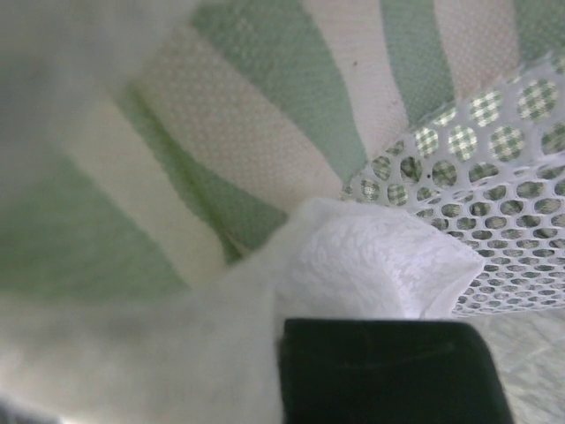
depth to the spot at pixel [318, 152] (inches) = 4
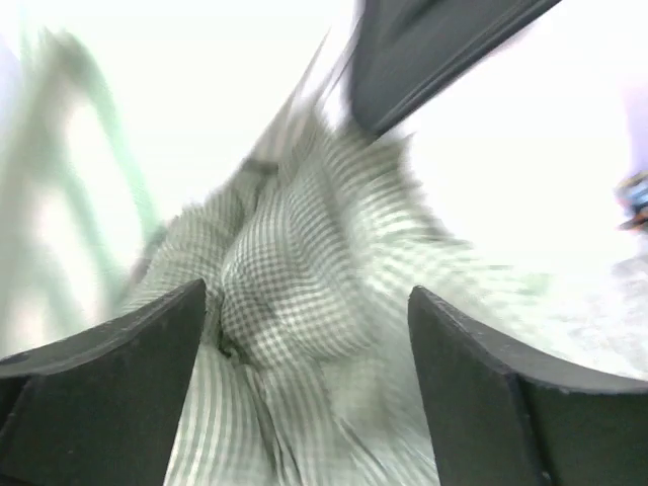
depth to the spot at pixel [497, 29] (inches) = 4
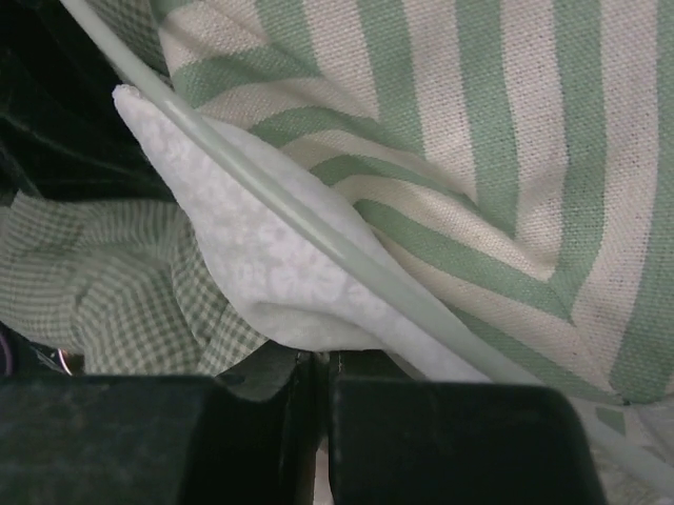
depth to the spot at pixel [340, 280] (inches) = 4
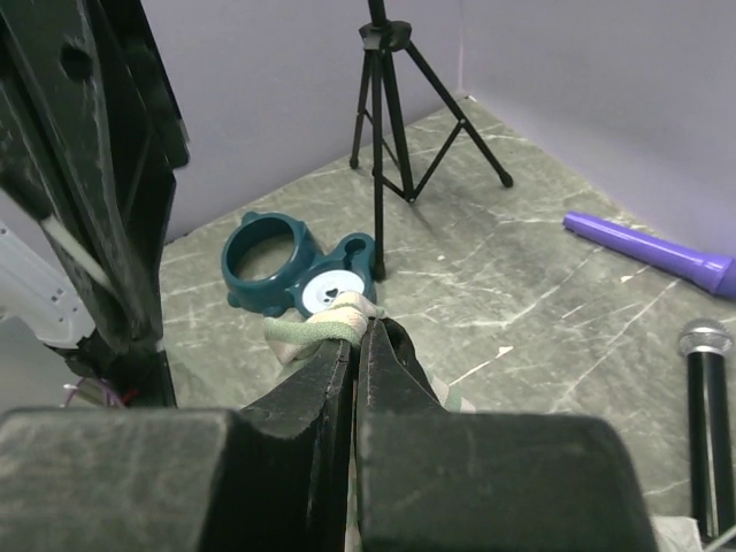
depth to the spot at pixel [286, 347] (inches) = 5
